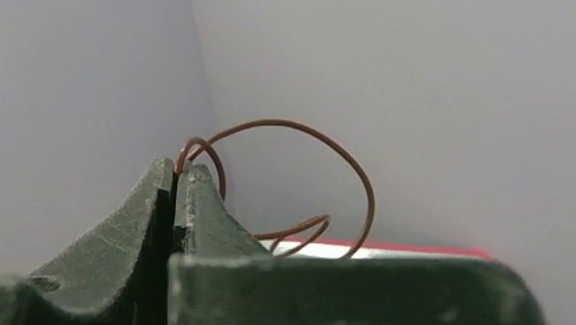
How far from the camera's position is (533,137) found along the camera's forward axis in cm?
61.8

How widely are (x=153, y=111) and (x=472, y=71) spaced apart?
1.518 feet

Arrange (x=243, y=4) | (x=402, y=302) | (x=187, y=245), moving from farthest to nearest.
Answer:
(x=243, y=4) > (x=187, y=245) > (x=402, y=302)

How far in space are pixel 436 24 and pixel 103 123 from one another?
46.0cm

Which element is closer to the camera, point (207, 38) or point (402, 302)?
point (402, 302)

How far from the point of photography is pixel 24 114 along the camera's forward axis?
72.7 cm

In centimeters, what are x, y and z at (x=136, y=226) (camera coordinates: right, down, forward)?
(-2.6, 1.1, 10.1)

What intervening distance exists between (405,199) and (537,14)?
0.288 m

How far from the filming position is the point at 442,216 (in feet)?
2.440

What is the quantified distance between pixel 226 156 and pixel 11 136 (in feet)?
1.230

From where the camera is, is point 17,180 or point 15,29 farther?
point 17,180

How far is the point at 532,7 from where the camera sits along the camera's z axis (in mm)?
558

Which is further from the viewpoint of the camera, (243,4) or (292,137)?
(292,137)

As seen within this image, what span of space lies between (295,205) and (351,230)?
0.333 feet

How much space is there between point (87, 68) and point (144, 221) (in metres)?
0.731

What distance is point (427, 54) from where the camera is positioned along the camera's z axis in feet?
2.142

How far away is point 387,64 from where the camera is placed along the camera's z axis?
0.695m

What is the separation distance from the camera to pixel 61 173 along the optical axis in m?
0.789

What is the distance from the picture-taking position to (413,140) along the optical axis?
0.721 meters

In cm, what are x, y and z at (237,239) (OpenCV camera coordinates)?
(-0.8, 1.2, 9.7)

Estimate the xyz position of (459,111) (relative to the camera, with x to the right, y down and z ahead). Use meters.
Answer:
(0.177, -0.056, 0.661)

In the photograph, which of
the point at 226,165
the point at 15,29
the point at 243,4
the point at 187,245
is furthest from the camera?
the point at 226,165

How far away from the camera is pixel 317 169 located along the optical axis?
860 mm
